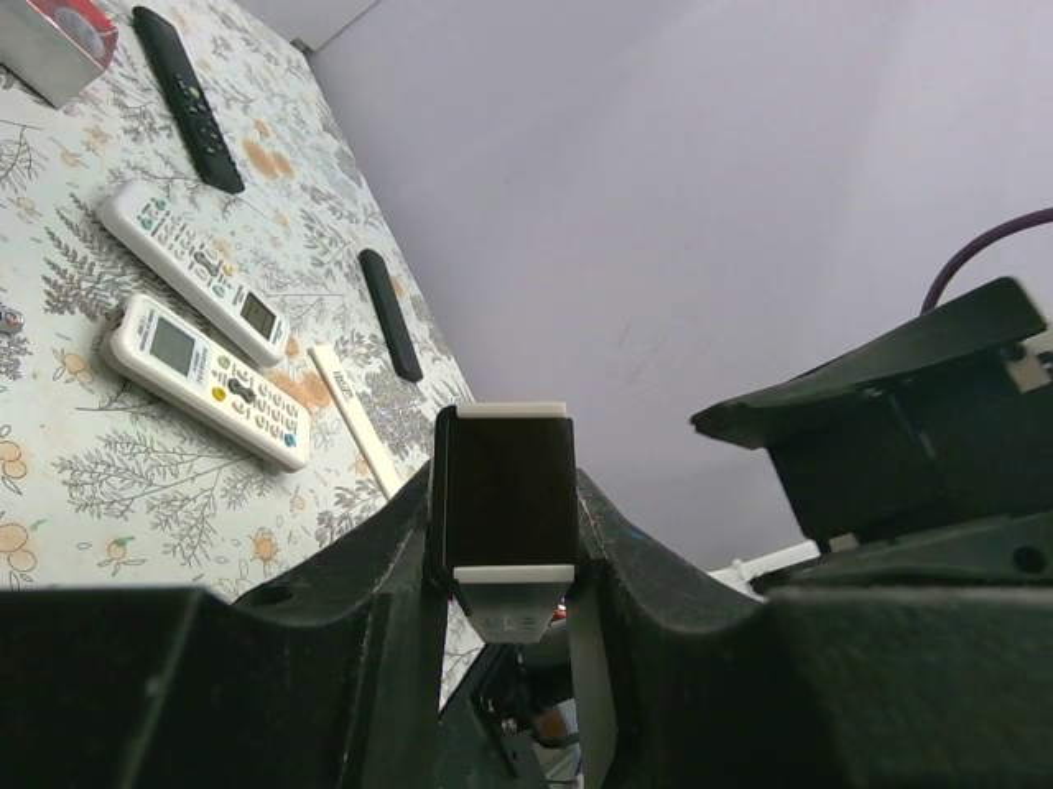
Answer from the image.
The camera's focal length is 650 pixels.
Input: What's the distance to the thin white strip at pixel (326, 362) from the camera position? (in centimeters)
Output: 50.8 cm
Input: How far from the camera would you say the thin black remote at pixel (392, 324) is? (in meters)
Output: 0.651 m
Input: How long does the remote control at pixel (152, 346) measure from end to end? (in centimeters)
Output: 12.9 cm
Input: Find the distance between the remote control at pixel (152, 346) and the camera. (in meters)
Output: 0.322 m
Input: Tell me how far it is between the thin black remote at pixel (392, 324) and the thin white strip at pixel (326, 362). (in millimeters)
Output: 152 mm
